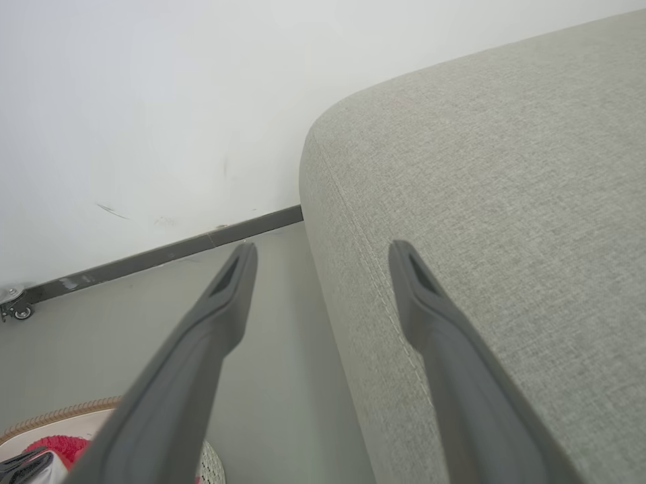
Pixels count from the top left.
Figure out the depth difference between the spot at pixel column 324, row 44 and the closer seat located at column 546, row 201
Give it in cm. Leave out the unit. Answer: 39.0
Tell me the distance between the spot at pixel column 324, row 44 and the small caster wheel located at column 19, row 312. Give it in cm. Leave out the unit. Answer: 89.7
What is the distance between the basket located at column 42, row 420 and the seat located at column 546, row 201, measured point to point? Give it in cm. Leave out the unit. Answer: 54.9
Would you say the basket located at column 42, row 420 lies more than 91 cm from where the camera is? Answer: No
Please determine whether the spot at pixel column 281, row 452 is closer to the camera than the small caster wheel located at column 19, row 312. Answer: Yes
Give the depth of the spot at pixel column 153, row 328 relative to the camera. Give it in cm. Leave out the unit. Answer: 65.4
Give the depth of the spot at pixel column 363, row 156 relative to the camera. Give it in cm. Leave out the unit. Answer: 28.0
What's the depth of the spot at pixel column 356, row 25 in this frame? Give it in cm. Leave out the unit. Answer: 56.4
